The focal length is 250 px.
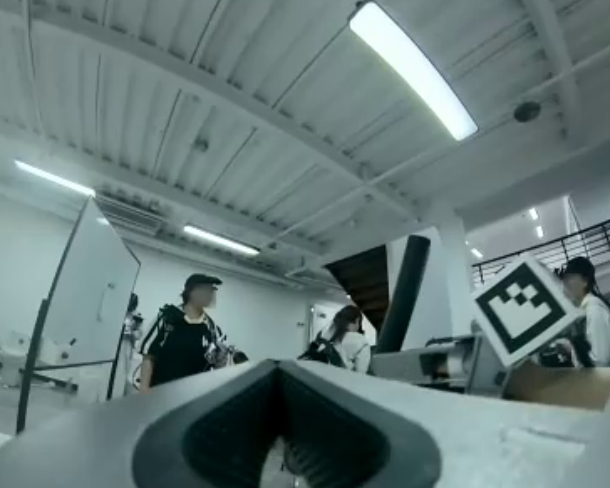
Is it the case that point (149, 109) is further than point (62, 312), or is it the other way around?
point (149, 109)

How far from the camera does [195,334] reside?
1.365 m

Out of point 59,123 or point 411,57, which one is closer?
point 411,57

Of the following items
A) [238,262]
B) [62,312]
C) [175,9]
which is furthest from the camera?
[238,262]

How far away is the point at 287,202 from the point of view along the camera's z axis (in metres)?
3.103

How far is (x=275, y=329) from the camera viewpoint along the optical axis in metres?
4.510

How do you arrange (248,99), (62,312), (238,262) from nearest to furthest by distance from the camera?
(62,312)
(248,99)
(238,262)

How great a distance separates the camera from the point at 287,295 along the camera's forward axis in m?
4.861

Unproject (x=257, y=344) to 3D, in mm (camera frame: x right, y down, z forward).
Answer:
(-808, 1773, 4211)

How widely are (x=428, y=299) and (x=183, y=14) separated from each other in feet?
11.775

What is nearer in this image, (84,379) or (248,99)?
(248,99)

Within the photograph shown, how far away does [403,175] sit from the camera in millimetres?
2513

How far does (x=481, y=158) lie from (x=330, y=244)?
2400mm

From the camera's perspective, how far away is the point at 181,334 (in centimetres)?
132.6

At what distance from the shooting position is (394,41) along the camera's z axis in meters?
1.059

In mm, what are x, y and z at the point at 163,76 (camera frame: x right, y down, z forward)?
(-919, -1125, 1322)

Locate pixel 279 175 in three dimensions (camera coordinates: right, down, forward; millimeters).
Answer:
(-270, -738, 2628)

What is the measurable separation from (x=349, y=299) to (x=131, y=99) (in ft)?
14.236

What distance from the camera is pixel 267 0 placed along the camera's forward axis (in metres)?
1.104

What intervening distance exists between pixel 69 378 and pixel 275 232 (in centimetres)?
360.3

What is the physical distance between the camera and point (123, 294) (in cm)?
164.5

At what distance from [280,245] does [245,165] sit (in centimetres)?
165.4

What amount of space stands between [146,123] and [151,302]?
263.5 centimetres
